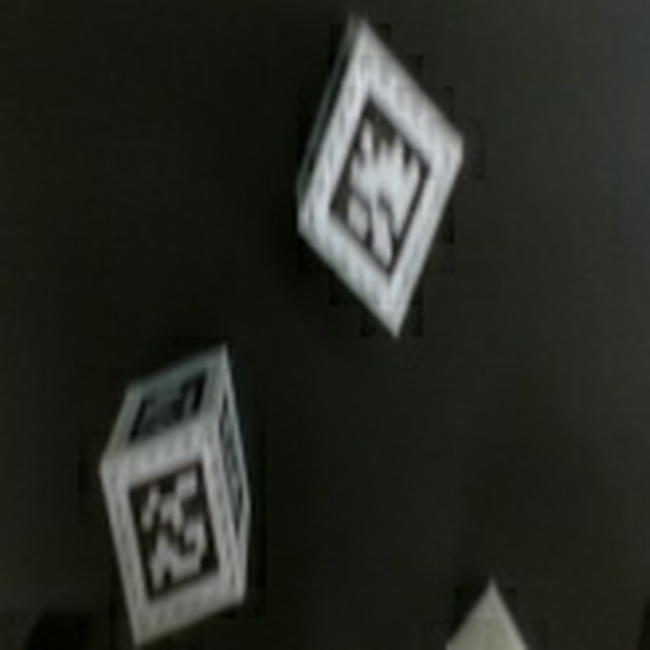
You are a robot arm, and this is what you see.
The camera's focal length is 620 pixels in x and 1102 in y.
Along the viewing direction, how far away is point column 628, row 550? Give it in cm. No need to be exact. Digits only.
21

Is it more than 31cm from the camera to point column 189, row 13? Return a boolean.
false

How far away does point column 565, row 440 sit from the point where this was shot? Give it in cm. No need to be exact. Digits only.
20

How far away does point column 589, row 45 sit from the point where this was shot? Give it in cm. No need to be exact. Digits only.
18

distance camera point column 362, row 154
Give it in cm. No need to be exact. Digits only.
15

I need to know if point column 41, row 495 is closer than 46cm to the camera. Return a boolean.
true

